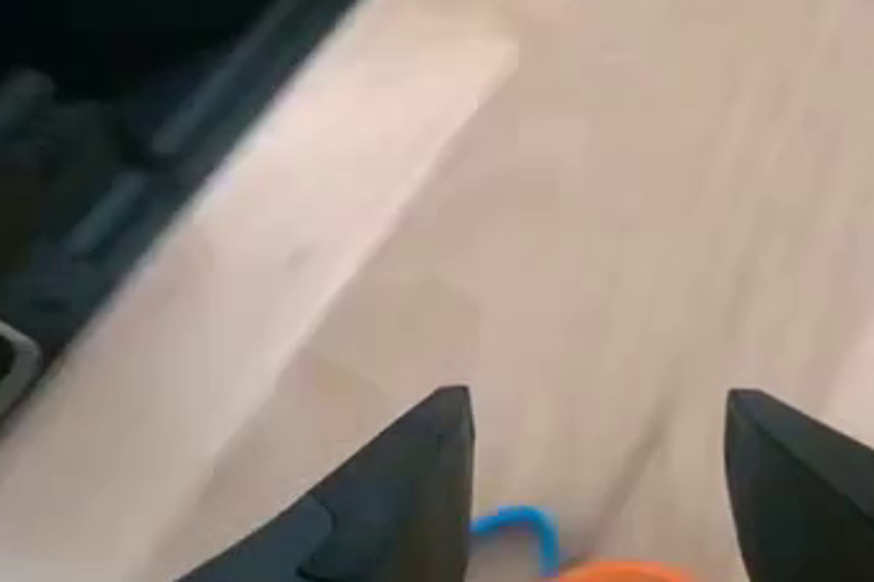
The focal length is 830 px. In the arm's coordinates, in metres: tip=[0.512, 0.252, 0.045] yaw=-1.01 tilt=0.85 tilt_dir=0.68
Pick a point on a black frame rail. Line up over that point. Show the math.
Black frame rail: pixel (87, 181)
Spot straight below the gripper: (610, 501)
Gap right in the picture ≈ -0.107 m
Gap up in the picture ≈ 0.066 m
Picture right, in the arm's axes = (cos(yaw), sin(yaw)) = (cos(-1.01), sin(-1.01)) = (0.532, -0.847)
Picture up, in the arm's axes = (-sin(yaw), cos(yaw)) = (0.847, 0.532)
Move = gap right * picture right + gap up * picture up = -0.107 * (0.532, -0.847) + 0.066 * (0.847, 0.532) = (-0.001, 0.126) m
New position = tip + move = (0.512, 0.252) + (-0.001, 0.126) = (0.511, 0.378) m
Length of the move = sqrt((-0.001)^2 + 0.126^2) = 0.126 m
Lined up already (within 0.02 m)? 0.126 >= 0.02, so no
